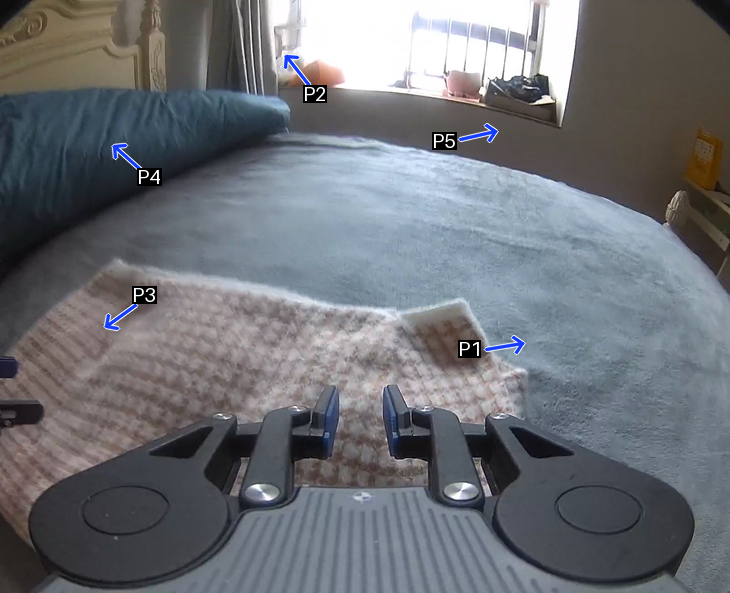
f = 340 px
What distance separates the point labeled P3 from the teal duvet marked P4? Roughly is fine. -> About 512 mm.
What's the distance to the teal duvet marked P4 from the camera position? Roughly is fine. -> About 500 mm.
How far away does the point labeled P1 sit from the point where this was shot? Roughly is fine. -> About 317 mm.
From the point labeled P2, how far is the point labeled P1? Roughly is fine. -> About 2064 mm.
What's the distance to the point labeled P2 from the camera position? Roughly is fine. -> About 1554 mm.
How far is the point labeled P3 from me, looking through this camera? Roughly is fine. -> About 250 mm.
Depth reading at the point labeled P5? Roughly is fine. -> About 1335 mm.
